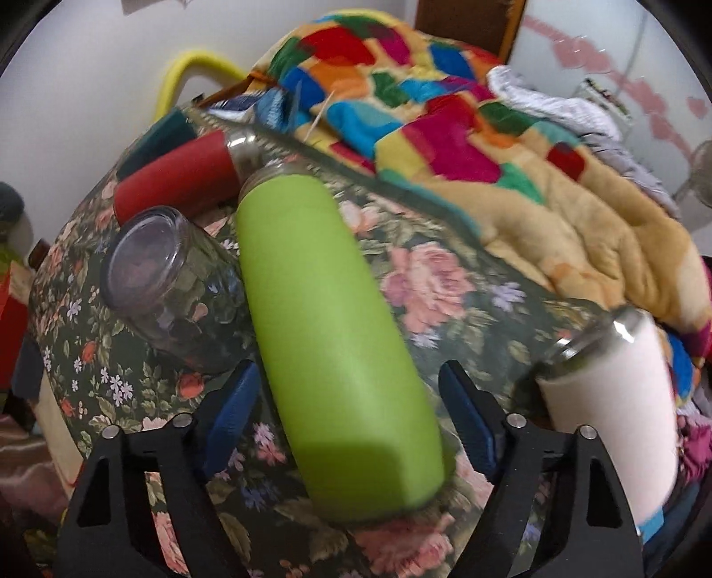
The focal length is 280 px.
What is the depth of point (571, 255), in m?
0.304
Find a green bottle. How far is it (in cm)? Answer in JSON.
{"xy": [359, 422], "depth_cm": 8.6}
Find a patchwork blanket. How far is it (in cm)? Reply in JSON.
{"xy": [401, 103], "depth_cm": 47.2}
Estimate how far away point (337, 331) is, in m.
0.100
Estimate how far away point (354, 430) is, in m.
0.085
